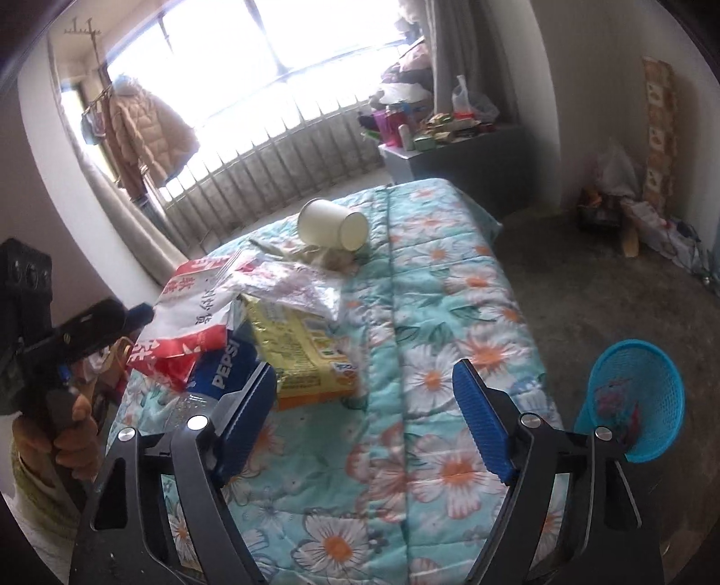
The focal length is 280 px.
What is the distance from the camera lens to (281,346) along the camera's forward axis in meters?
0.195

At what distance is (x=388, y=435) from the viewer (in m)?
0.189

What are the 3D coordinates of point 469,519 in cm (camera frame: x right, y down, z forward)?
(6.7, 14.7, 12.8)

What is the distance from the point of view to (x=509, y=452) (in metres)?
0.063

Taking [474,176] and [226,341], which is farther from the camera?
[474,176]

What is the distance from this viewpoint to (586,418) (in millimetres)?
367

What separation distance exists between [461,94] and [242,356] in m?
1.255

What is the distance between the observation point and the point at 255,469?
19.3 cm

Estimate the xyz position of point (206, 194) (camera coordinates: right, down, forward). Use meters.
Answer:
(-1.420, -0.897, 2.029)

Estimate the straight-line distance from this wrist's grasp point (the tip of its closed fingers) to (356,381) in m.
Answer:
0.106

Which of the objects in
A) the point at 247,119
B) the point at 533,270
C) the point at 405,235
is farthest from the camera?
the point at 247,119

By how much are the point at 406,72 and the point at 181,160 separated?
1607 mm

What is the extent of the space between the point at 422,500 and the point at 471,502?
3.4 centimetres

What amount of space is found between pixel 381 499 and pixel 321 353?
0.407 feet

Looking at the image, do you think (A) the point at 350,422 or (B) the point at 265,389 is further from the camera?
(A) the point at 350,422

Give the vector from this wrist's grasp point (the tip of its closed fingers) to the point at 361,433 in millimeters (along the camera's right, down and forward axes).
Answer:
(-5, 69, 66)

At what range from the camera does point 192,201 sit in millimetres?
2025

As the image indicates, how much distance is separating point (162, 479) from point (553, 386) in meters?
0.814

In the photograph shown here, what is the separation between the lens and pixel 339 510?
6.09 inches

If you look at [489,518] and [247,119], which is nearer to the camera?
[489,518]

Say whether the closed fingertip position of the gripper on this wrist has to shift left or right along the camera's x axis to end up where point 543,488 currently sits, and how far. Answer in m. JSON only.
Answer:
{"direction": "right", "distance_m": 0.041}

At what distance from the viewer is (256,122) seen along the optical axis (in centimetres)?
176.7

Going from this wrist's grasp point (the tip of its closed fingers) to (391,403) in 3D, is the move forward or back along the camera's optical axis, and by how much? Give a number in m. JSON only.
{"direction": "forward", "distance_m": 0.078}

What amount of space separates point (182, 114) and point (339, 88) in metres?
1.314

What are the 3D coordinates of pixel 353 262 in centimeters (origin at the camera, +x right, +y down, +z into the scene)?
(-1.9, -4.5, 36.0)

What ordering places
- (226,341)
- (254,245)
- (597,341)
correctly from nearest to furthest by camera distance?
(226,341), (254,245), (597,341)

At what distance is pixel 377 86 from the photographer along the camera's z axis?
1.299 metres
